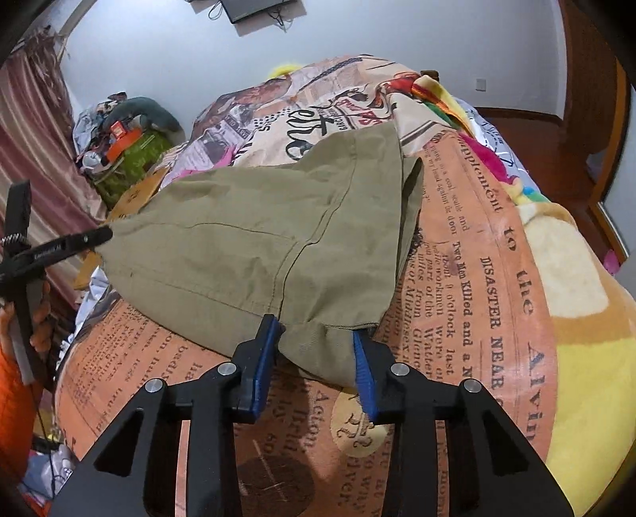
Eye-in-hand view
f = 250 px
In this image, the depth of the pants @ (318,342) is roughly 4.5 inches.
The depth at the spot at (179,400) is 2.5 inches.
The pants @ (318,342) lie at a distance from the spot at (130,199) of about 39.2 inches.
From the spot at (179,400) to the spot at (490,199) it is 10.9 inches.
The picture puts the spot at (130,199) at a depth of 29.4 inches.
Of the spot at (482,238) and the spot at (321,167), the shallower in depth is the spot at (482,238).
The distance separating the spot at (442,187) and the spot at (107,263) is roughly 14.2 inches.
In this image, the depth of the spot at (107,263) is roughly 7.0 inches.
